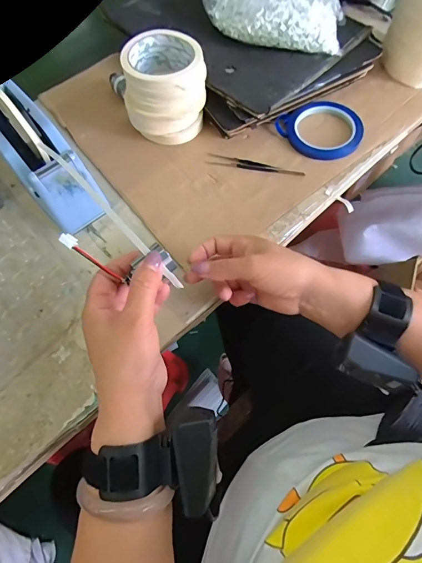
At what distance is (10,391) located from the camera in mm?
362

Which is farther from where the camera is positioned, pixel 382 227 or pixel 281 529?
pixel 382 227

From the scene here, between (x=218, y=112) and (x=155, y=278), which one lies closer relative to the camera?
(x=155, y=278)

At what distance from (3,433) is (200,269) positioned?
26.2cm

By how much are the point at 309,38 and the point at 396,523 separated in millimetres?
530

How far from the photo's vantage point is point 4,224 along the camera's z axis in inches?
16.84

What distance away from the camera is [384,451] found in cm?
29.9

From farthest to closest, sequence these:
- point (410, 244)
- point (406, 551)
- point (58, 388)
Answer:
point (410, 244) → point (58, 388) → point (406, 551)

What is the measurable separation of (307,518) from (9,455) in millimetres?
283

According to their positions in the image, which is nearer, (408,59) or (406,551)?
(406,551)

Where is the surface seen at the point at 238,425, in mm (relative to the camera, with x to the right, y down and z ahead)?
(41, 216, 510)

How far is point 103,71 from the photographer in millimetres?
530

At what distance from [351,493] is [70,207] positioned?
0.396 metres

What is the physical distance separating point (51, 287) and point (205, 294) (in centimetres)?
18.3

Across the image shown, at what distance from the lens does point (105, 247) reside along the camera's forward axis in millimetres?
426

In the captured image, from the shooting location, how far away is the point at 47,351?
0.376 meters

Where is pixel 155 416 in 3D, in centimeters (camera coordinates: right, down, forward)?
(-4.2, 10.4, 26.0)

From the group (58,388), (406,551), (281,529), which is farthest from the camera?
(58,388)

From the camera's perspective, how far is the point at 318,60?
0.467 m

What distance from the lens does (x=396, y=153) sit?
50.46 inches

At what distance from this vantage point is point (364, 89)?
0.514 meters

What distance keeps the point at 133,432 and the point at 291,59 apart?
50.0cm

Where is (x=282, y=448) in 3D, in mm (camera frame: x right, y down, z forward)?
(76, 179, 364)
